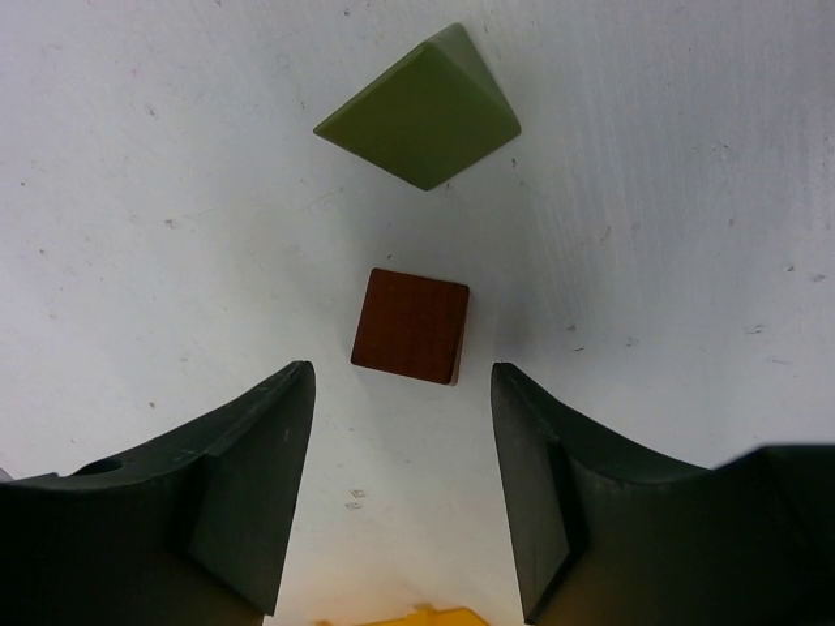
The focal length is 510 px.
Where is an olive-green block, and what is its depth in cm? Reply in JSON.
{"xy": [436, 114], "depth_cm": 10.2}
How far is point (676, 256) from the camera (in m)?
0.12
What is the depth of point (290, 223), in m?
0.14
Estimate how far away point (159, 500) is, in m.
0.06
